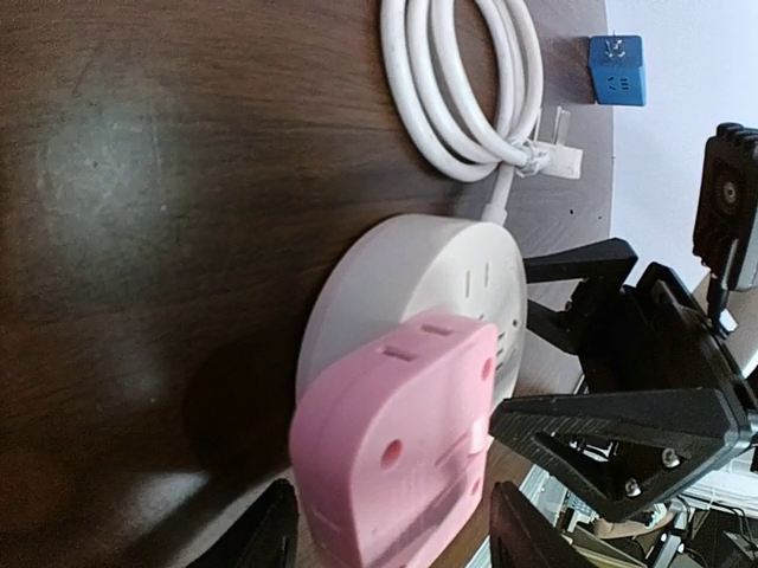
Q: Suppose someone insists the blue cube plug is not farther from the camera than the pink socket block at x=391, y=440. Are they right or wrong?
[1] wrong [2] right
A: 1
Q: If this photo were mirrored horizontally, would the blue cube plug appear to the right or left of the pink socket block at x=391, y=440?
[1] right [2] left
A: 2
Q: If a sheet slid horizontally across the camera's lens and covered the pink socket block at x=391, y=440 before the blue cube plug, which side did it come in from, left or right?
[1] right [2] left
A: 2
